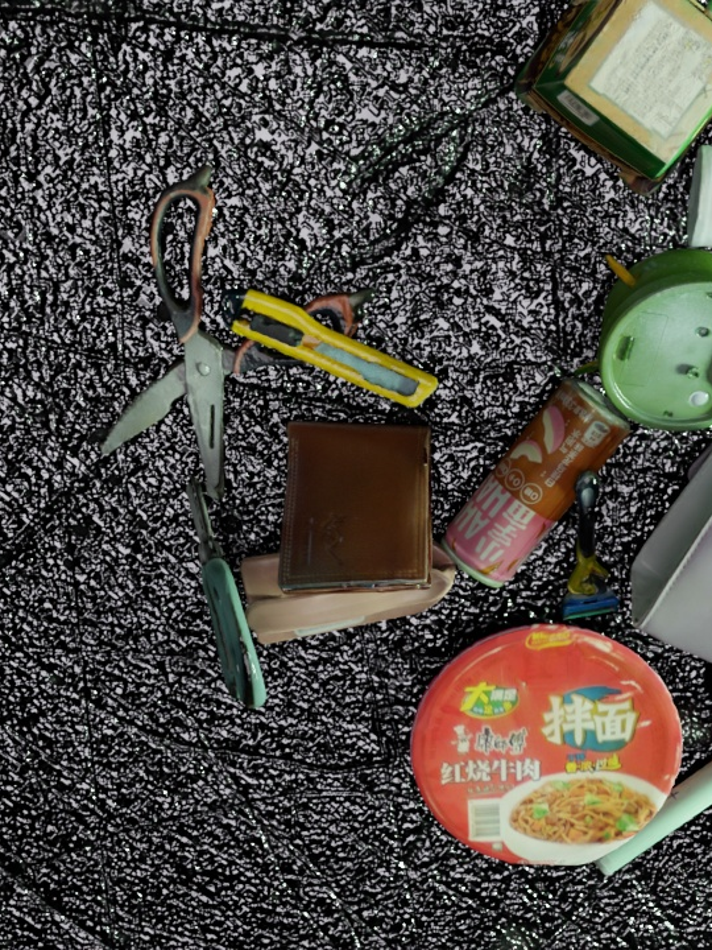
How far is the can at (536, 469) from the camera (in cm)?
82.9
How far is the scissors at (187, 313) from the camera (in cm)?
81.0
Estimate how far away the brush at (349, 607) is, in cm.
83.9
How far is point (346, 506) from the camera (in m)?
0.795
